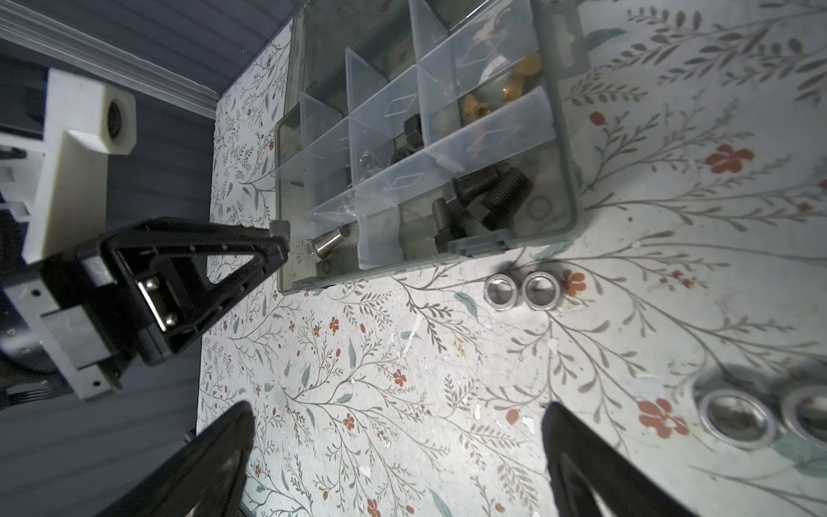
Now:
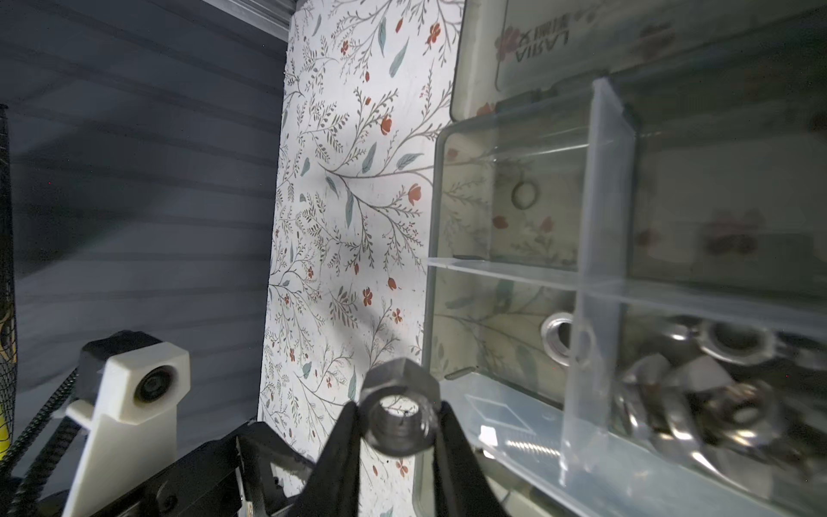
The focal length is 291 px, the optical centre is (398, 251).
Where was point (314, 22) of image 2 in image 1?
[231, 102]
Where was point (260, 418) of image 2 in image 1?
[200, 406]
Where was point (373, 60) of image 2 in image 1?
[263, 115]
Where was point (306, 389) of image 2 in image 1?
[236, 340]
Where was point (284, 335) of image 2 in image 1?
hidden
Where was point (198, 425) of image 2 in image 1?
[139, 434]
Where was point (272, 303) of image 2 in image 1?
hidden
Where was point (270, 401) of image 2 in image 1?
[209, 382]
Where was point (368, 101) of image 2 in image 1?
[262, 136]
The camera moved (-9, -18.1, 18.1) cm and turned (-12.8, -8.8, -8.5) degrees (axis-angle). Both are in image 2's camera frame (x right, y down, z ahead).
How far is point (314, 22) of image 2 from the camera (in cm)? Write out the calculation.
Same point in image 1: (231, 102)
Lens distortion: small, but non-square pixels can throw off triangulation
Depth: about 38.3 cm
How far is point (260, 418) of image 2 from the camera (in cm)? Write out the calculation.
Same point in image 1: (200, 406)
Lens distortion: small, but non-square pixels can throw off triangulation
Depth: about 51.8 cm
